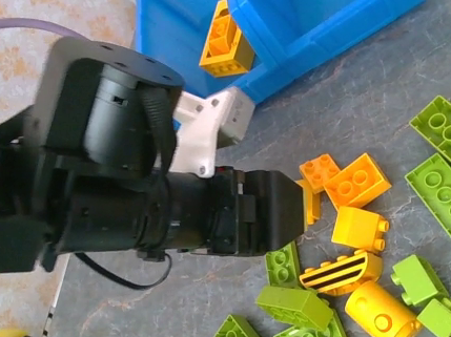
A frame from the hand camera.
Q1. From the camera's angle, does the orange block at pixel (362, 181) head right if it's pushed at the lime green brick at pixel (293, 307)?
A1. no

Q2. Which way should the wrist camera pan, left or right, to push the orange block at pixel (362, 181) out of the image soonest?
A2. left

